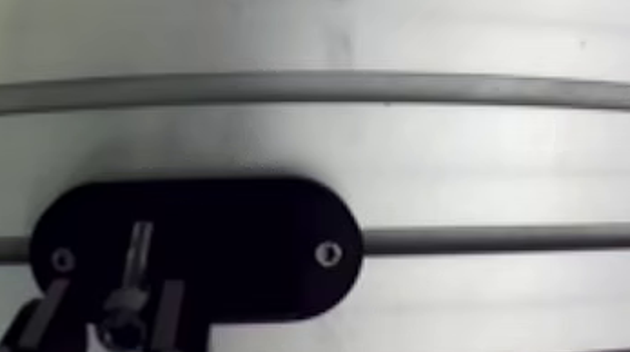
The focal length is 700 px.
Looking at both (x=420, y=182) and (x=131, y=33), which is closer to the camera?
(x=131, y=33)

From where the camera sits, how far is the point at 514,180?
0.226m

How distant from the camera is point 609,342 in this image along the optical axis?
0.244m

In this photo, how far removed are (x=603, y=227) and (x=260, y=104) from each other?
0.436 feet

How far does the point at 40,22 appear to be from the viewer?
0.198 m

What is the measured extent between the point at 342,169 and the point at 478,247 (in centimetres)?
5.7

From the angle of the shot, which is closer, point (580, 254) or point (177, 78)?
point (177, 78)

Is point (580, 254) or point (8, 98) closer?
point (8, 98)

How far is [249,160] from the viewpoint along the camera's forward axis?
0.215 meters

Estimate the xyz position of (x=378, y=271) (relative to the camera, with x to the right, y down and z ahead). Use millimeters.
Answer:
(21, 31, 228)

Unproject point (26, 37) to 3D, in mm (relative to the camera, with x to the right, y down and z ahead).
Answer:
(-88, -44, 199)

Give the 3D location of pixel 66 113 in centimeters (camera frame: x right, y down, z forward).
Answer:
(-7.7, -2.0, 20.6)

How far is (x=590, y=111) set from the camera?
8.86 inches

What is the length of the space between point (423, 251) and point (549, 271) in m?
0.048

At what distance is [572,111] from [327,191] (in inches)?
3.50

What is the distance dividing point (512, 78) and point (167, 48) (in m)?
0.112

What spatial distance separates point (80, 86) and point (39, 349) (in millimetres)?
102

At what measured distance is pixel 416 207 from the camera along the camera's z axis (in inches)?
8.83

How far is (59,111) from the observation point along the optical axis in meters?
0.206

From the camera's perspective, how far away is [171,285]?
0.164 meters

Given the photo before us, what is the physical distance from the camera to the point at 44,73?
0.202 metres
